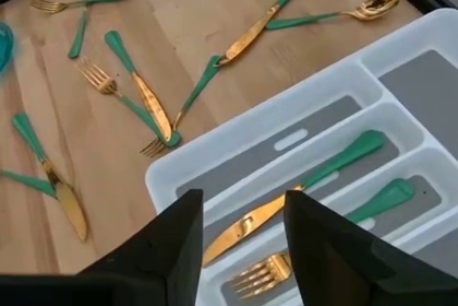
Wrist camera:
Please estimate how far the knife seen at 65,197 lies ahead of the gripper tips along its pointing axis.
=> 281 millimeters
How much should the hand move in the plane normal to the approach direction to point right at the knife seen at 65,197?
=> Left 188 millimeters / down 158 millimeters
